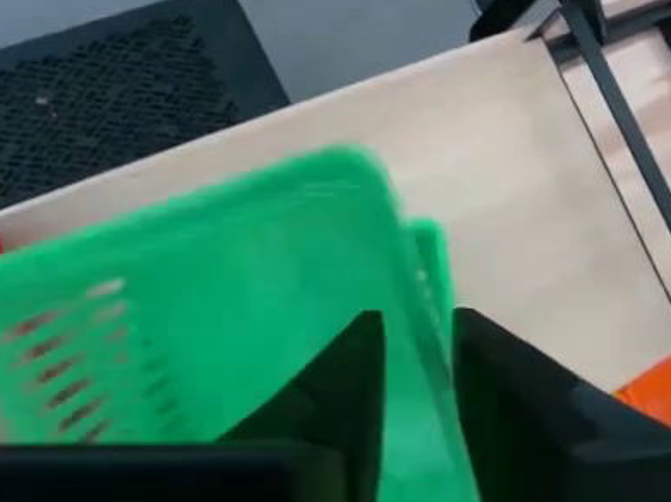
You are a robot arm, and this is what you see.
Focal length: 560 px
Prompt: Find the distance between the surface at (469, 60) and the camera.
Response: 29.3 cm

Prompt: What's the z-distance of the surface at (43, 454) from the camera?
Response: 3.7 cm

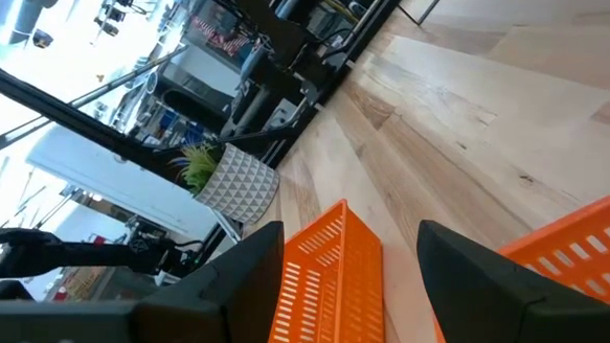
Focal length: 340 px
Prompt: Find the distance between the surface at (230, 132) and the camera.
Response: 132.8 cm

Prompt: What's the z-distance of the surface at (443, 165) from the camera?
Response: 32.0 cm

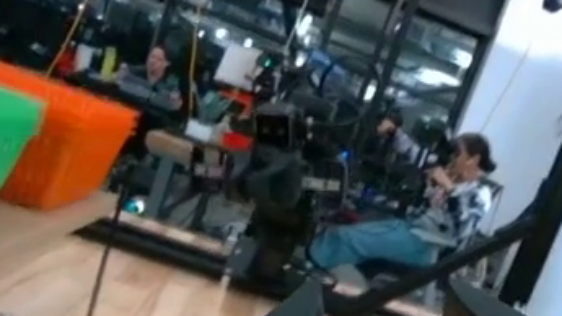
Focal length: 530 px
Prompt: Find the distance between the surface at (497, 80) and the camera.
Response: 446.1 cm

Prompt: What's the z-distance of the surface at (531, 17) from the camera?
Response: 443.0 cm

